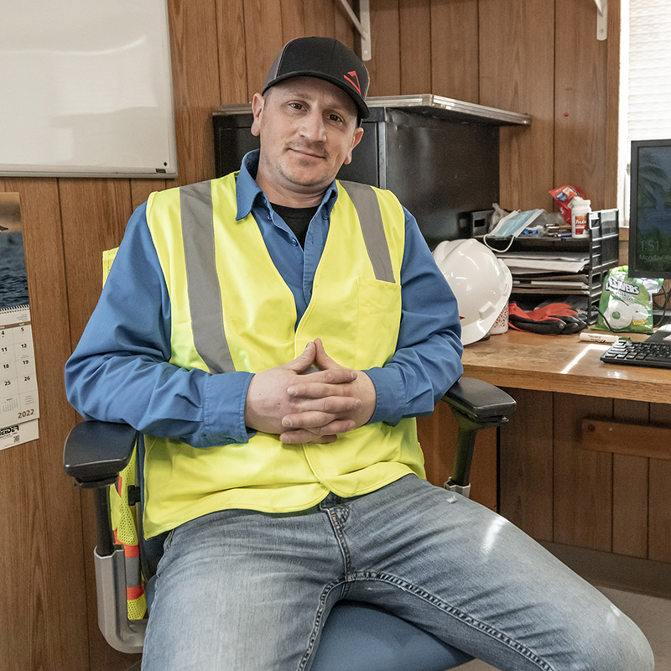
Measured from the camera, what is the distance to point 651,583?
2.22 meters

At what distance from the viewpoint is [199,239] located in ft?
4.36

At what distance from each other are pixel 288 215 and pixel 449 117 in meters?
0.83

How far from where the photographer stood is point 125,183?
1.67 metres

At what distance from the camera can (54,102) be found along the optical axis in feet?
4.85

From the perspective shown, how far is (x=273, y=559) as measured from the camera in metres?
1.10

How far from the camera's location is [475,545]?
1157mm

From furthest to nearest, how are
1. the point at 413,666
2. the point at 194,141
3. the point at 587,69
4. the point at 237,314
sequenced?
1. the point at 587,69
2. the point at 194,141
3. the point at 237,314
4. the point at 413,666

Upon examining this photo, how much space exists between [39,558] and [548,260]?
143 centimetres

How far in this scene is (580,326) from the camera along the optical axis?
6.31ft

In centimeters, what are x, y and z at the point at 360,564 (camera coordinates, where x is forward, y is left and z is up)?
(116, -4, -35)

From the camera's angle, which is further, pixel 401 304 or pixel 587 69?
pixel 587 69

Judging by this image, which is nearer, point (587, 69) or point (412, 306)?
point (412, 306)

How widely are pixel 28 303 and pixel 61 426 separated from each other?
27 centimetres

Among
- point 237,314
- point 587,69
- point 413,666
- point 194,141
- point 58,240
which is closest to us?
point 413,666

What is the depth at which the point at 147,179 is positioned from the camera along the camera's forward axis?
1.73 meters

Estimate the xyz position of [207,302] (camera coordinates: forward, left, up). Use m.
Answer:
(1.28, 0.22, 0.06)

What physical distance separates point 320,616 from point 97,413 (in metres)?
0.47

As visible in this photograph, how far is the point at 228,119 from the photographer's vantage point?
1874mm

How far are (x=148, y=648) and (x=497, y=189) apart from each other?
6.02 feet

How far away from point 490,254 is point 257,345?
2.75ft

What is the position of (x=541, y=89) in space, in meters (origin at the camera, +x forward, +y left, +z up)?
(2.32, -0.63, 0.76)

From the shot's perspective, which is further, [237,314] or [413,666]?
[237,314]
